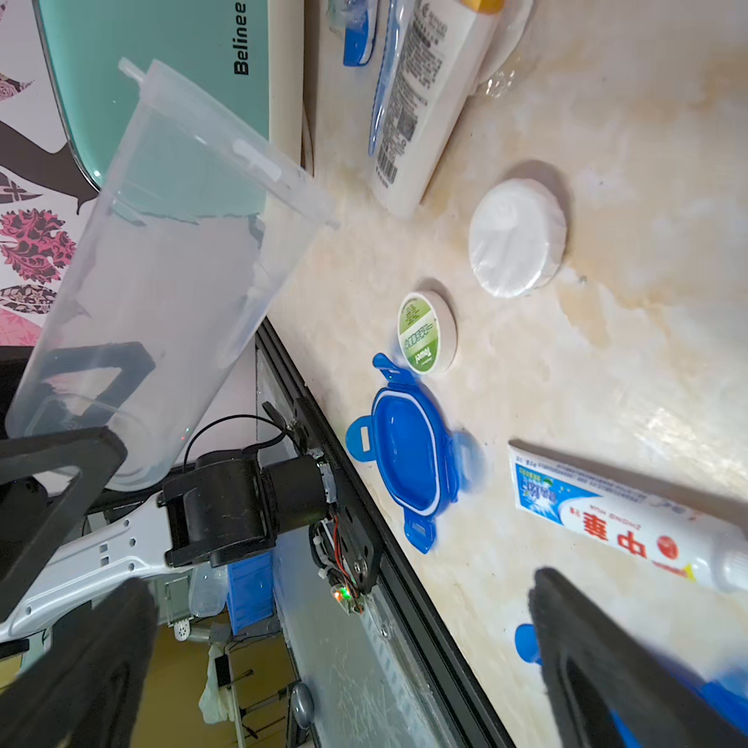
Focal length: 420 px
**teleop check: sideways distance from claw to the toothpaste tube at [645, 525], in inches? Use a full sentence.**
The arm's lateral step to align the jaws with the toothpaste tube at [645, 525] is 3.8 in to the right.

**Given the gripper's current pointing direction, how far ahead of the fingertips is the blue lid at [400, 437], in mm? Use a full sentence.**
Along where the gripper points, the separation between its tips and the blue lid at [400, 437] is 184 mm.

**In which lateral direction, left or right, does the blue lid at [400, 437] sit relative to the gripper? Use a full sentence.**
In this image, the blue lid at [400, 437] sits on the gripper's right.

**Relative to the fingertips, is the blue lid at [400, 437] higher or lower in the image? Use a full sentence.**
In the image, the blue lid at [400, 437] appears higher than the fingertips.

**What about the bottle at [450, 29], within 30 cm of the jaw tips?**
Yes.

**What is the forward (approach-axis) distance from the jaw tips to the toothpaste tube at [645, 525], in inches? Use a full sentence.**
The approach depth from the fingertips to the toothpaste tube at [645, 525] is about 1.5 in.

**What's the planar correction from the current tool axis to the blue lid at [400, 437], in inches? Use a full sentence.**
Move the gripper 1.6 in to the right and 3.7 in down.

